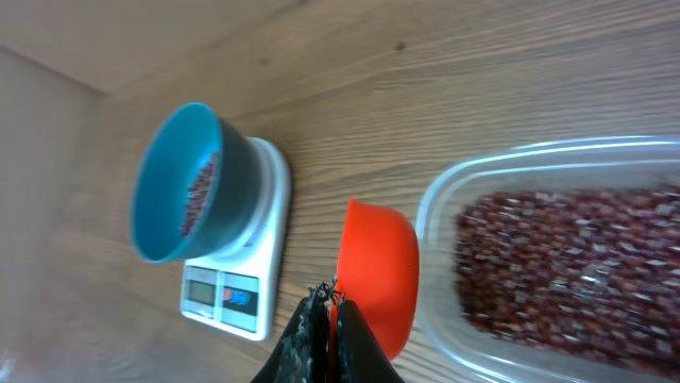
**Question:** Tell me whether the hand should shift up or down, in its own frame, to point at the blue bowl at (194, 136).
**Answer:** down

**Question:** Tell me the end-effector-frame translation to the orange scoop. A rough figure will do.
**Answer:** right 14 mm, up 6 mm and forward 26 mm

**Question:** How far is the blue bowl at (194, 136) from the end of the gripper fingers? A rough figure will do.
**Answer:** 367 mm

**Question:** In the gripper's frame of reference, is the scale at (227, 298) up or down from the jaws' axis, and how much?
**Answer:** down 194 mm

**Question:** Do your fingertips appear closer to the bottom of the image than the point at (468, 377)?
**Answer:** no

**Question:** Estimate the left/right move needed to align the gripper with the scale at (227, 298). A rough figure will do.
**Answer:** left 122 mm

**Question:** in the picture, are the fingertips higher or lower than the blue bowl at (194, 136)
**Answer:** lower

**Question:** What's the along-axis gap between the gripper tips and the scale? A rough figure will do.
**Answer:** 222 mm

